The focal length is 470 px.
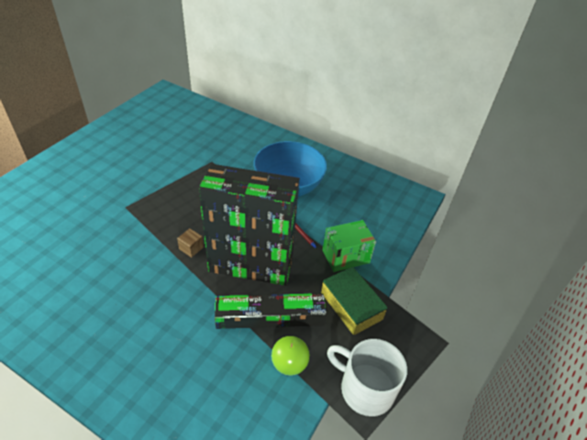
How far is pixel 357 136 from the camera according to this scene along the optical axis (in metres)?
1.291

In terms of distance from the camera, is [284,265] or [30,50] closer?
[284,265]

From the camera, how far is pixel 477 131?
110.0 cm

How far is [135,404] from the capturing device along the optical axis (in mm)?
719

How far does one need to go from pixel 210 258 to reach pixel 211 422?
0.284 meters

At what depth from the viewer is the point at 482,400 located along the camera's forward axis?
1.411 metres

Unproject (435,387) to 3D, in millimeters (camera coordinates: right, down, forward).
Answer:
(468, 553, 1553)

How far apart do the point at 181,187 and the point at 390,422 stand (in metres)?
0.985

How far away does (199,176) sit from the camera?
42.71 inches

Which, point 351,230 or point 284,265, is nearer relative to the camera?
point 284,265

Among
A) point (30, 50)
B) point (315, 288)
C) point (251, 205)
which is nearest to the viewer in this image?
point (251, 205)

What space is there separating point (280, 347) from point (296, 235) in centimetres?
29.3

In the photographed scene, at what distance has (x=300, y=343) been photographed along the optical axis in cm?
74.7

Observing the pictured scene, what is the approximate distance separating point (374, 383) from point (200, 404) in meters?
0.277

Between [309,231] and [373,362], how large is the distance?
31.8 centimetres

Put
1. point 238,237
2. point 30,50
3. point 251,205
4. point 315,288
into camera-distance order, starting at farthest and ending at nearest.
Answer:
point 30,50, point 315,288, point 238,237, point 251,205

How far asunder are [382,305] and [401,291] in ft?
2.640

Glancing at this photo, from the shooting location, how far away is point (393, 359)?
73.1 centimetres

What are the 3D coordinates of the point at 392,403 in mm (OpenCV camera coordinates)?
(152, 283, 724)

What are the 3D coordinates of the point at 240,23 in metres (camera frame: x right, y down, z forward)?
(-0.142, -0.530, 1.266)

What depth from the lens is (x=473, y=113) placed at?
1078 mm

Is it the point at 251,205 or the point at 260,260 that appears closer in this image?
the point at 251,205

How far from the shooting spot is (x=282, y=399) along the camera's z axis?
0.738 m
